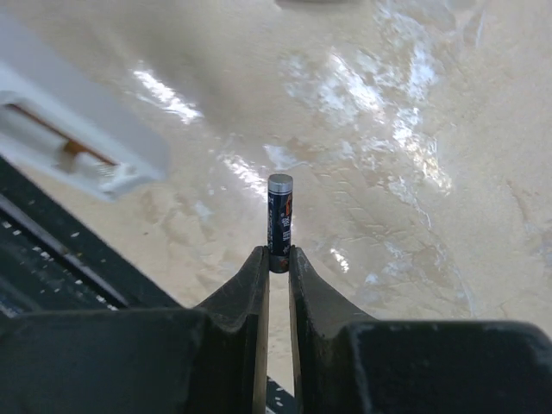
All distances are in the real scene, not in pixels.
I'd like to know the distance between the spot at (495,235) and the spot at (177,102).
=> 0.236 m
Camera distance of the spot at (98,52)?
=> 0.214 m
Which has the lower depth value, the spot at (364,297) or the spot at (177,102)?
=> the spot at (177,102)
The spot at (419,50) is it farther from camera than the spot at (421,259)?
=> no
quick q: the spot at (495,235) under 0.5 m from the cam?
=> yes
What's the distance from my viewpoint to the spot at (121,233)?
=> 0.252 m
